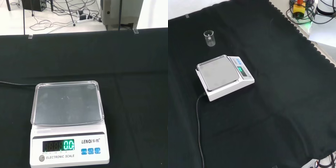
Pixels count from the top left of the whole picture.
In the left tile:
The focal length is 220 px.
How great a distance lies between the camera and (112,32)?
3.437 feet

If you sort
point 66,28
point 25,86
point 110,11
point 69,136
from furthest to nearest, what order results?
point 66,28 → point 110,11 → point 25,86 → point 69,136

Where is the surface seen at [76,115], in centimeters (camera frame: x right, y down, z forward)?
(-2.1, 8.3, 57.1)

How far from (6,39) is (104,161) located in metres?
0.724

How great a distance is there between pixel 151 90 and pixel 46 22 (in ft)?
6.996

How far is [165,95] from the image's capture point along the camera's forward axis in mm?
725

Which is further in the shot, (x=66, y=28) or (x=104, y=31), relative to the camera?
(x=66, y=28)

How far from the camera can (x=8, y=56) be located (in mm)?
893

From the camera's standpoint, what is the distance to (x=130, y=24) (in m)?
2.306

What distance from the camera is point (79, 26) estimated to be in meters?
2.556

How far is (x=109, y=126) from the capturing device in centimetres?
62.6

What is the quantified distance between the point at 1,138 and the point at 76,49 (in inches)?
19.42

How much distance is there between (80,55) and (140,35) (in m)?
0.322

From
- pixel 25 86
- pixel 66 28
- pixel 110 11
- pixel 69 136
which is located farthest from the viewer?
pixel 66 28

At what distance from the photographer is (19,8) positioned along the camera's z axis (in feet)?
9.647

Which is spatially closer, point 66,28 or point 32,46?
point 32,46

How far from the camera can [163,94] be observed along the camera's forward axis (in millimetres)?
730

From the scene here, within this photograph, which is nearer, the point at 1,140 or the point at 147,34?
the point at 1,140

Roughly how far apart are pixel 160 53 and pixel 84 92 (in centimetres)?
44.7

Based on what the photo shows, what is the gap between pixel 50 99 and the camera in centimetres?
61.4

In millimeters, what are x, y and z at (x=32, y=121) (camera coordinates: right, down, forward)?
(-129, 94, 552)

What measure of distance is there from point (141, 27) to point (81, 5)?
1003 millimetres

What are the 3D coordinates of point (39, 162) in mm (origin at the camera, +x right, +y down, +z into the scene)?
(-103, 183, 516)
